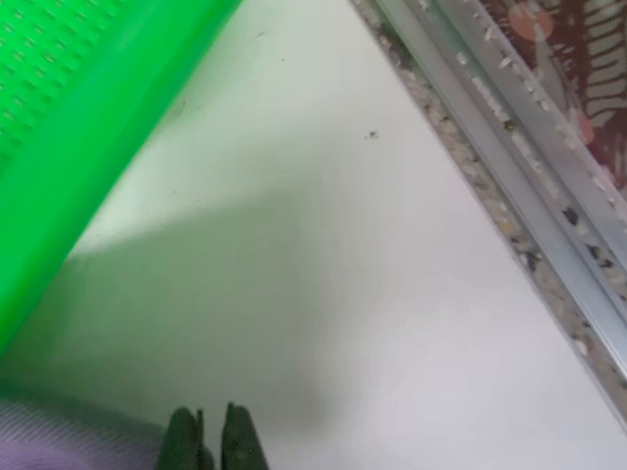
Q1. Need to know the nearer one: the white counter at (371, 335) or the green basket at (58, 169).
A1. The green basket is nearer.

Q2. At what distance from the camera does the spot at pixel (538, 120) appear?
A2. Estimated at 23.0 centimeters.

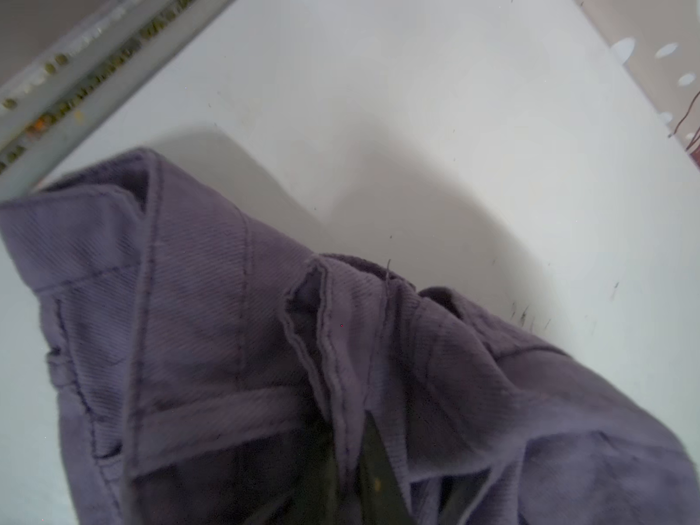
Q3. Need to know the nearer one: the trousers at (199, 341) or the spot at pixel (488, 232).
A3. The trousers at (199, 341) is nearer.

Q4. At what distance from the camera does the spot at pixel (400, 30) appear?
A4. Estimated at 17.4 centimeters.

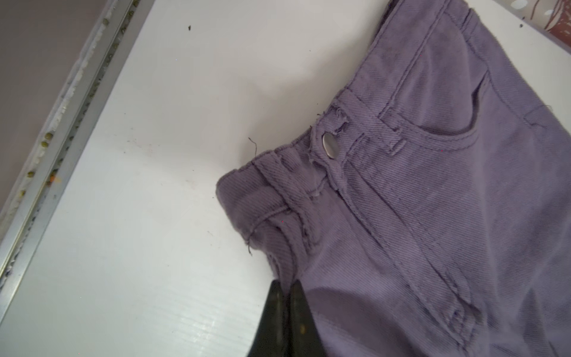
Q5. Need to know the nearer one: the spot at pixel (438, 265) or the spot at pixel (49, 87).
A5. The spot at pixel (438, 265) is nearer.

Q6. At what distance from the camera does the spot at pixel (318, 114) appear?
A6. Estimated at 16.0 centimeters.

